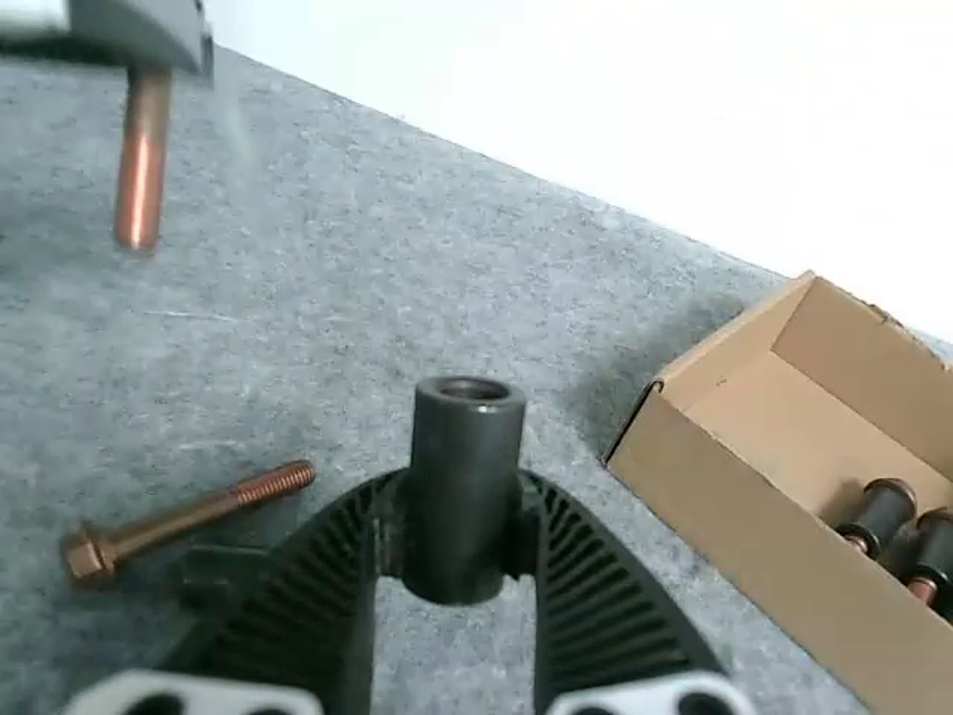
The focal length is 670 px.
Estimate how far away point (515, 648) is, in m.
0.21
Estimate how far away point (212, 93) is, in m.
0.42
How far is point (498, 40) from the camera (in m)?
0.41
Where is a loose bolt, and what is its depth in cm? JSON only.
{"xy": [186, 519], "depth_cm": 20.1}
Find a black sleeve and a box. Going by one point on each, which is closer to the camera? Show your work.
Black sleeve: pixel (466, 475), depth ≈ 10.6 cm
Box: pixel (745, 492), depth ≈ 22.8 cm
Comparison: 10.6 < 22.8
Closer to the camera: black sleeve
